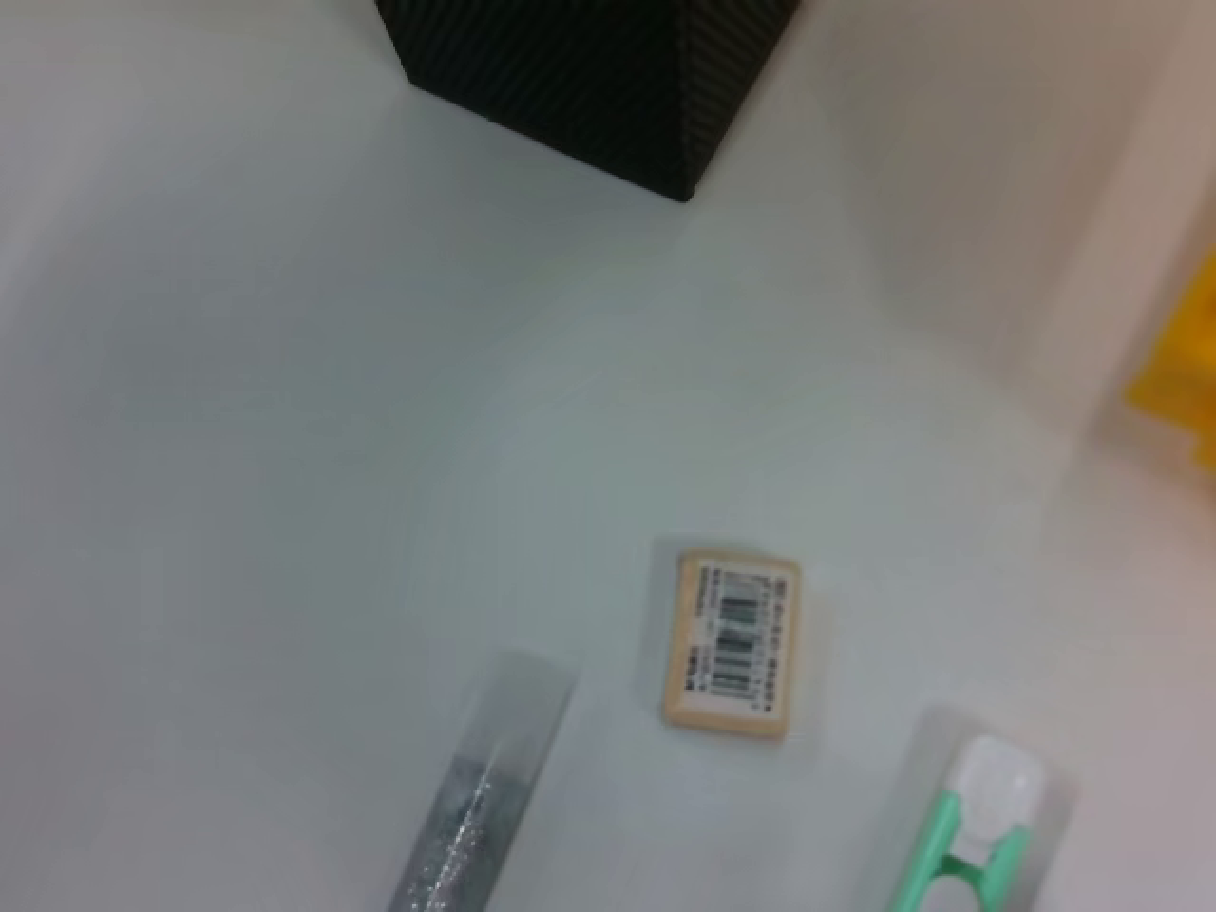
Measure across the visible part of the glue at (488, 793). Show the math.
Real span ~ 1.6 cm
Edge pixels: (446, 776), (525, 808)
Span in the image = sqrt((525 - 446)**2 + (808 - 776)**2) = 85 px
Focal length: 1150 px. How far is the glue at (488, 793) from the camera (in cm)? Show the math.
Distance = focal length * real span / span in the image = 1150 * 1.6 / 85 = 21.6 cm
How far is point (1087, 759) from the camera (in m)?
0.205
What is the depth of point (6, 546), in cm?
23.8
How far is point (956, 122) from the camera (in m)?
0.246
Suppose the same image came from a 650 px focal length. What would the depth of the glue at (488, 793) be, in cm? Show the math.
Distance = focal length * real span / span in the image = 650 * 1.6 / 85 = 12.2 cm
